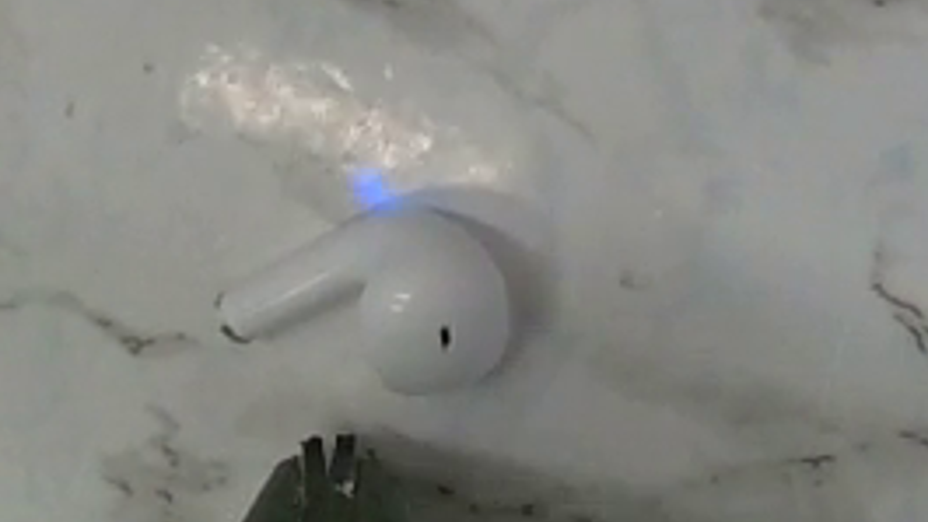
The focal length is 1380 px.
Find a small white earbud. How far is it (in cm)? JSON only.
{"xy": [425, 275], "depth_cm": 13.6}
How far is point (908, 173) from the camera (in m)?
0.126
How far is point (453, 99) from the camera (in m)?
0.135
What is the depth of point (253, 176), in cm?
14.4
